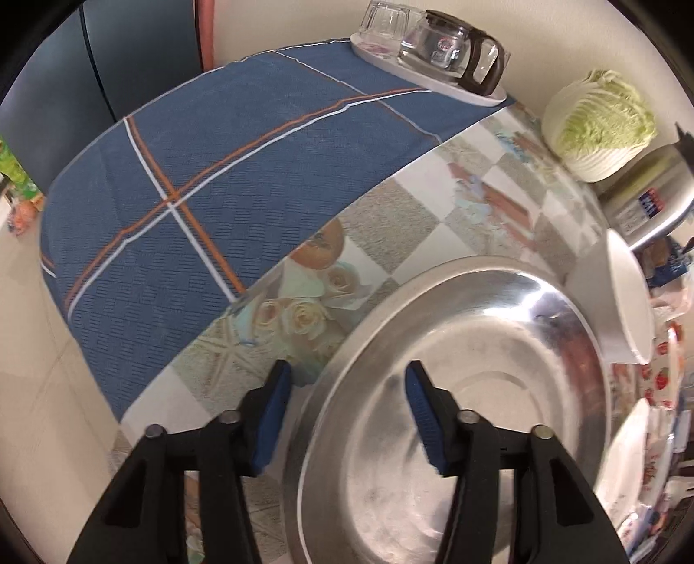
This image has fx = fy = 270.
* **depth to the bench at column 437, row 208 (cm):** 18
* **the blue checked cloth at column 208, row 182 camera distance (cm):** 15
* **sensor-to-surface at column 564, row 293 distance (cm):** 13
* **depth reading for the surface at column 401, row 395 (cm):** 13
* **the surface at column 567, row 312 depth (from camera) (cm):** 13
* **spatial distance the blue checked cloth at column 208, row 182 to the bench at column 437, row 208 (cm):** 16
